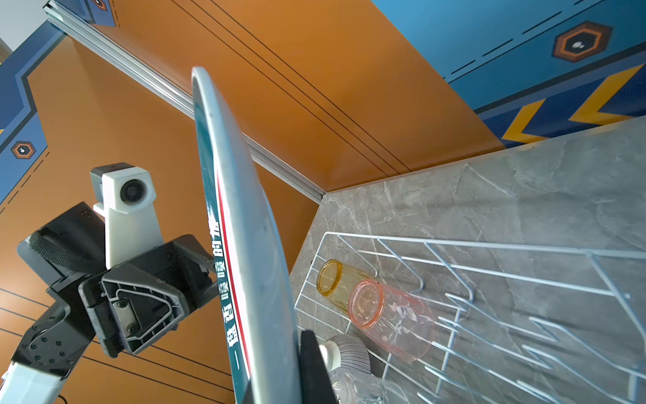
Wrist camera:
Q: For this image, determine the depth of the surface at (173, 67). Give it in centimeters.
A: Approximately 67.1 centimeters
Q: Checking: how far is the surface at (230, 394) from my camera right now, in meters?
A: Approximately 0.787 meters
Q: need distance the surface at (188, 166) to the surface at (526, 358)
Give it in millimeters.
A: Approximately 831 millimeters
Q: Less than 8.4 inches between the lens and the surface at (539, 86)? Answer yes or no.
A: No
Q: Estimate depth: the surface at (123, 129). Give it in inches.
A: Approximately 27.5 inches
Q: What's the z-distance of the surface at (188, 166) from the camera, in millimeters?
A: Approximately 778 millimeters
